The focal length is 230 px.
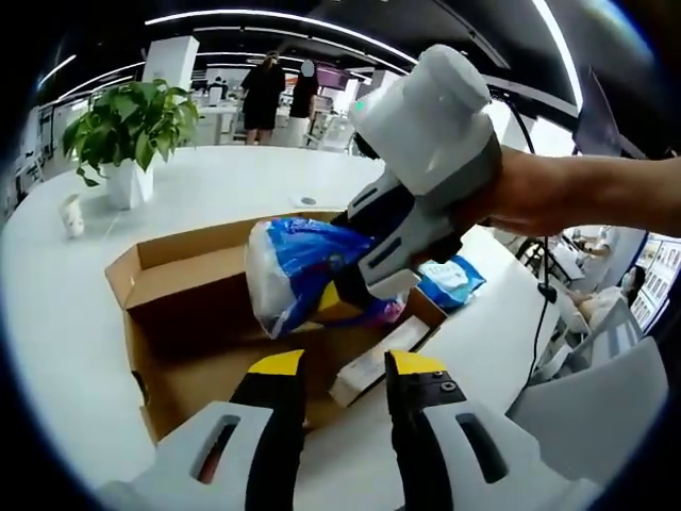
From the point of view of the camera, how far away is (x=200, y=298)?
180 mm

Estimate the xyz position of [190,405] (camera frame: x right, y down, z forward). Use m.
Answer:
(-0.160, 0.153, 0.145)

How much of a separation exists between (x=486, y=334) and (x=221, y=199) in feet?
2.053

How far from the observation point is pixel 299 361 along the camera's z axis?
93 mm

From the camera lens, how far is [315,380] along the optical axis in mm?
218

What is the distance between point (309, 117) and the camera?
2.522 m

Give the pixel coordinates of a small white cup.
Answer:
[71,217]

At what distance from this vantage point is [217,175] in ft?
1.835

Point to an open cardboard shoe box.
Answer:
(160, 293)

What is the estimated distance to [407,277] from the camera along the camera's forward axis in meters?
0.129

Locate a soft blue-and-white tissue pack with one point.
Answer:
(289,267)

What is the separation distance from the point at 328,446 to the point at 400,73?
285.39 inches

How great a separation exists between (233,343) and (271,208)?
0.336 metres

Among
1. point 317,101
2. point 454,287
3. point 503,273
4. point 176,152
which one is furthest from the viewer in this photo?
point 317,101

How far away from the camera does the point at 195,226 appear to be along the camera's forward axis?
14.20 inches

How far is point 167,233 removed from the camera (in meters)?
0.321

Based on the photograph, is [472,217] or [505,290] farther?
[505,290]

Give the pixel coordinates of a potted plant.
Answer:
(126,128)

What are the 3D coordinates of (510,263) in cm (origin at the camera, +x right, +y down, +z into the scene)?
(54.6, 3.4, 61.9)

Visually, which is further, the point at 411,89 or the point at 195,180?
the point at 195,180

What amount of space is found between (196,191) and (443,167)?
577 millimetres
